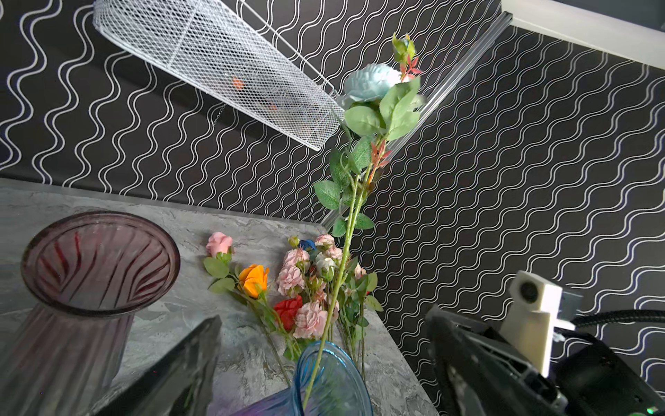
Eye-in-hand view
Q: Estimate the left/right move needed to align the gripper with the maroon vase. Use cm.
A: 20.8 to the left
